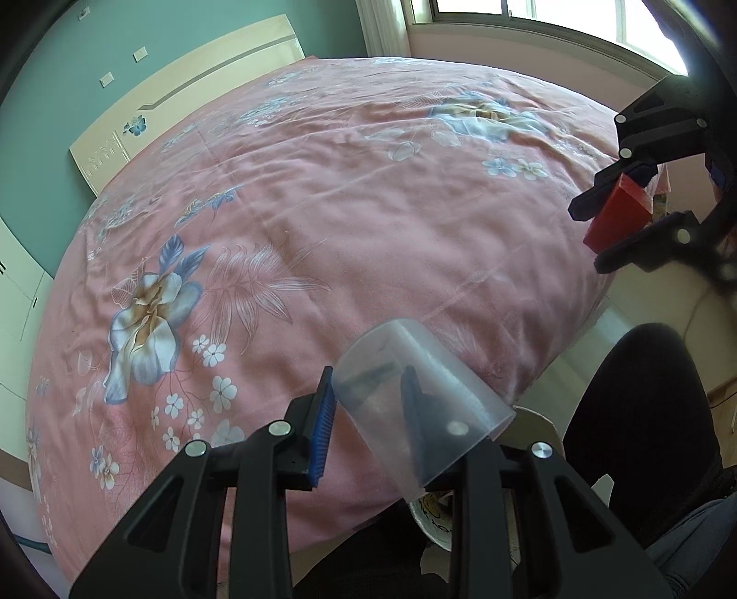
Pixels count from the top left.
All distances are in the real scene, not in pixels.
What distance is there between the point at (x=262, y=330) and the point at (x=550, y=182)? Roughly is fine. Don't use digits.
Thirty-four centimetres.
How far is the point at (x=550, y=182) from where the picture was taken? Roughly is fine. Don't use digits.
Twenty-six centimetres.
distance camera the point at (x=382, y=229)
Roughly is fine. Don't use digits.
Twenty-six centimetres.
